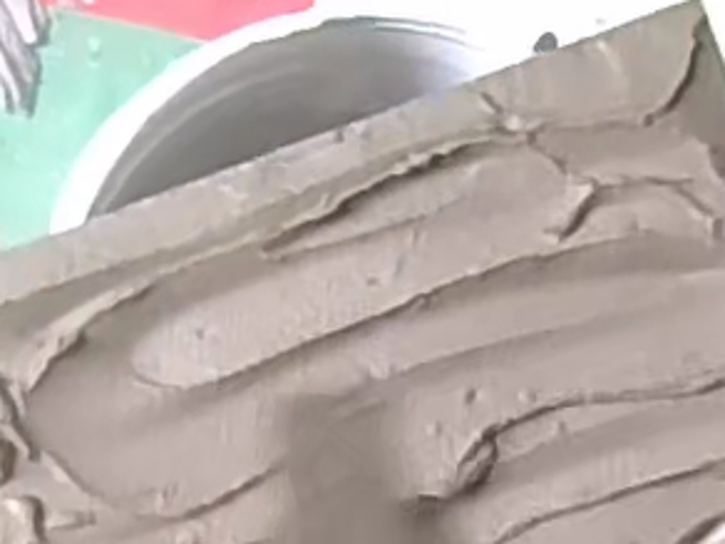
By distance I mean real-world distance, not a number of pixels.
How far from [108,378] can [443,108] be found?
0.627ft

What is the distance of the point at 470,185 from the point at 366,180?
0.158 feet

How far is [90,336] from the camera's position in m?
0.61

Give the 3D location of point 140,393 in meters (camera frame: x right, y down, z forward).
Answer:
(-0.095, 0.052, 0.612)

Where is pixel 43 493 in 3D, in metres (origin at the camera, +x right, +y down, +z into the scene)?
(-0.135, 0.093, 0.604)

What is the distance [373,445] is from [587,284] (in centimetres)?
12.2

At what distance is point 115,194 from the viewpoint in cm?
66.4

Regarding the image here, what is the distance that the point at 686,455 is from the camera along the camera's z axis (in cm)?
66.3

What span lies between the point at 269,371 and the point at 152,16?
1.562 feet

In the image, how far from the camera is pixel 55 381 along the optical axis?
23.74 inches

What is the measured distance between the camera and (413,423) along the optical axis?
63.4cm

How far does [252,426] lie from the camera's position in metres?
0.62

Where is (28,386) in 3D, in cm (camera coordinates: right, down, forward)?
(-14.0, 4.8, 59.7)

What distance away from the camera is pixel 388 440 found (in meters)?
0.62

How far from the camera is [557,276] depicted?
2.136ft

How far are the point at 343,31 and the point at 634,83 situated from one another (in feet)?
0.44

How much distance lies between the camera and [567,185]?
2.144ft

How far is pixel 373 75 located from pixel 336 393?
0.794 ft
